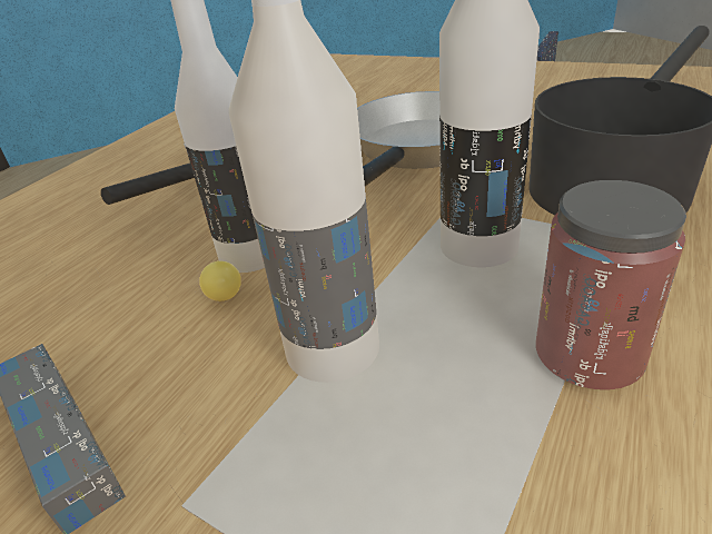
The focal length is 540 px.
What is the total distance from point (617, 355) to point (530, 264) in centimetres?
19.0

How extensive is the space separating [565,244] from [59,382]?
1.361 ft

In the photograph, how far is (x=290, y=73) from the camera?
33.3cm

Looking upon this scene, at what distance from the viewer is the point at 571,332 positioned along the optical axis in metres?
0.411

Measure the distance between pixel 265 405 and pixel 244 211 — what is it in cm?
21.9

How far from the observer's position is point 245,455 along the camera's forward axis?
1.370 ft

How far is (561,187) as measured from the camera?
0.635 metres

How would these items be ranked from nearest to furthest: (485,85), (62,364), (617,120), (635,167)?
(485,85), (62,364), (635,167), (617,120)

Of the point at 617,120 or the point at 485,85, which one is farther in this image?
the point at 617,120

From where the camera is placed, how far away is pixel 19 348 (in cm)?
55.1

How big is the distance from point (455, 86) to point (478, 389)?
0.881 feet

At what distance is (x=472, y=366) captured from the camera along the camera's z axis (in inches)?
18.50

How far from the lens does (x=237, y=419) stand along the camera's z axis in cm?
45.0

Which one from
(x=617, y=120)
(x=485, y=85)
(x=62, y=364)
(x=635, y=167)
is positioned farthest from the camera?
(x=617, y=120)

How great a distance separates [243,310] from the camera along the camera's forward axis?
0.567 meters

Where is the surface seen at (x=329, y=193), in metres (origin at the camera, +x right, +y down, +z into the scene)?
(-0.018, -0.051, 0.370)

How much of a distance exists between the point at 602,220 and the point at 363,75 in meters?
0.953

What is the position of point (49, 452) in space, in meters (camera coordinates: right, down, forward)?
(-0.221, 0.133, 0.392)

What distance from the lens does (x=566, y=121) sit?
2.424 feet

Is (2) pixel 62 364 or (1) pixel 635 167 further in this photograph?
(1) pixel 635 167

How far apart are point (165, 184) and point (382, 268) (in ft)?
1.091

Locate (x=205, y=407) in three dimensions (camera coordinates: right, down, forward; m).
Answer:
(-0.129, 0.120, 0.464)
